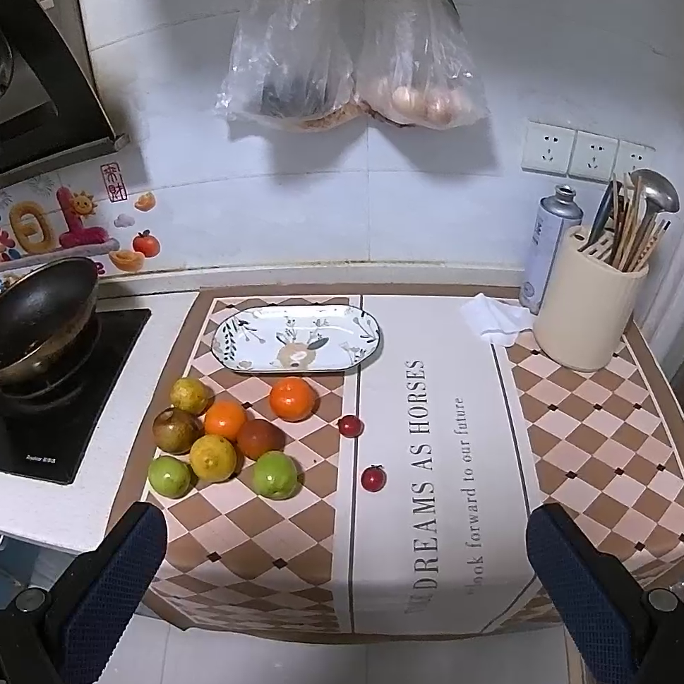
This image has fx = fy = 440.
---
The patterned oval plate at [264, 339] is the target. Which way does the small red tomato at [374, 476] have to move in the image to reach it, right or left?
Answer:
Left.
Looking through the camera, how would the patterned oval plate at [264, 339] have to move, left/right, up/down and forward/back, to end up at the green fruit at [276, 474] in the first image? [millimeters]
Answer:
54 millimetres to the right, 185 millimetres down, 209 millimetres back.
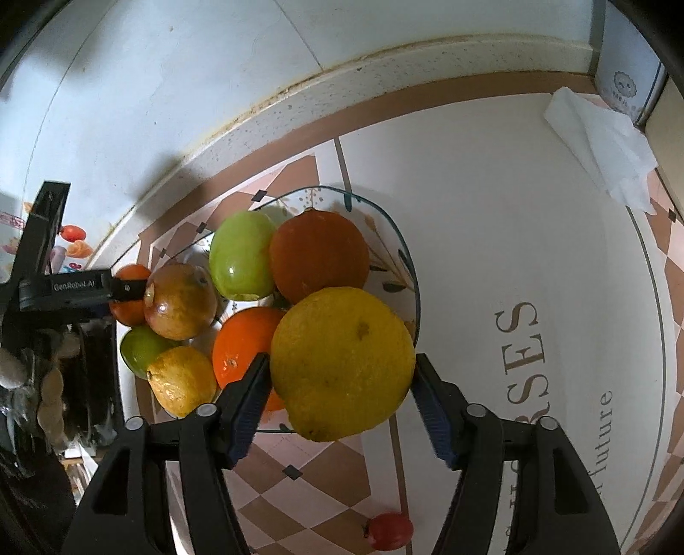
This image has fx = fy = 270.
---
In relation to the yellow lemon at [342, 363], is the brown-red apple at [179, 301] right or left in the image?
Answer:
Left.
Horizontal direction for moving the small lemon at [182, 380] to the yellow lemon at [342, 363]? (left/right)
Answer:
Right.
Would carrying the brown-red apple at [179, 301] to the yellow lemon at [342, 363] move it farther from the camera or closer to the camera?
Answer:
Closer.
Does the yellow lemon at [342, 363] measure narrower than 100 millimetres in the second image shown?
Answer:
Yes.
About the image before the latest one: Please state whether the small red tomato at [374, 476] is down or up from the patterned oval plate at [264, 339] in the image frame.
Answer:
Down.
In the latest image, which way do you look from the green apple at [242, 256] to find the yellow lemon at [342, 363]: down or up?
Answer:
Down.
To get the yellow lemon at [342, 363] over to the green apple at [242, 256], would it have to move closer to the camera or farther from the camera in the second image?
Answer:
Farther.
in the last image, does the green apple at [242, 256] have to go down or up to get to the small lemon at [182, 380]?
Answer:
Down.
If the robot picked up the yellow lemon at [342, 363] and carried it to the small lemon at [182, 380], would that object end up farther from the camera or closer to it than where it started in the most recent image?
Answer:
Farther.
